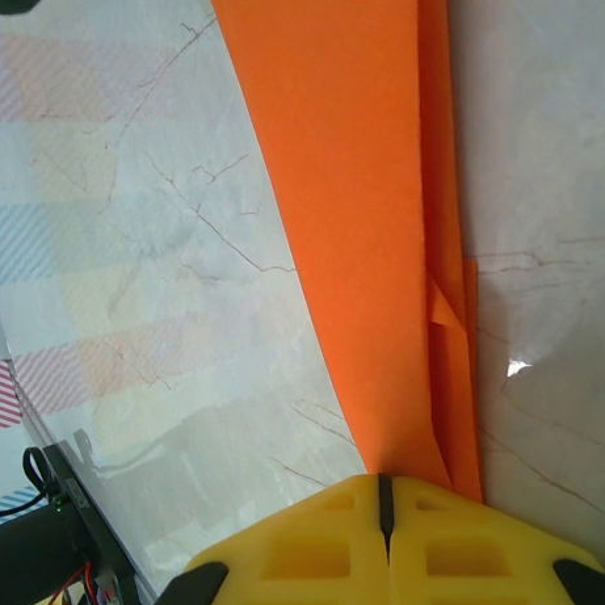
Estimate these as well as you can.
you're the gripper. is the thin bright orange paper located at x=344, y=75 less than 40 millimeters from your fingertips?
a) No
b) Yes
a)
